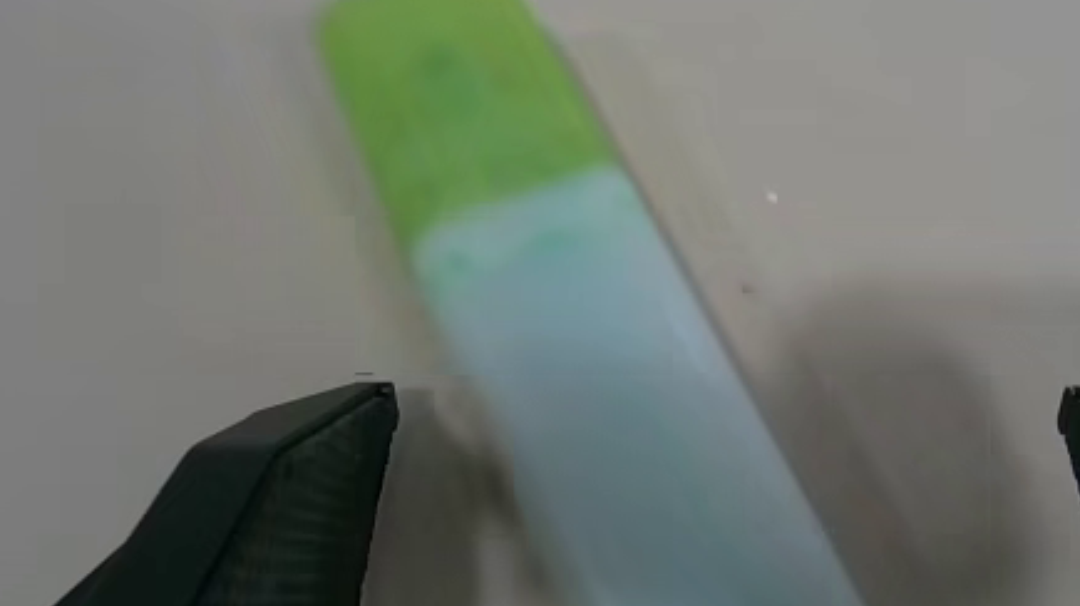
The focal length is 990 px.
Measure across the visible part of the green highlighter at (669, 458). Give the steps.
Physical size ≈ 2.4 cm
Edge pixels: (529, 526), (758, 417)
Size in pixels = √((758 − 529)² + (526 − 417)²) = 254 px
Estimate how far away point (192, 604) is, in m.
0.061
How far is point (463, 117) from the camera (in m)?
0.105
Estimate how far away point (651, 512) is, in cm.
8.9
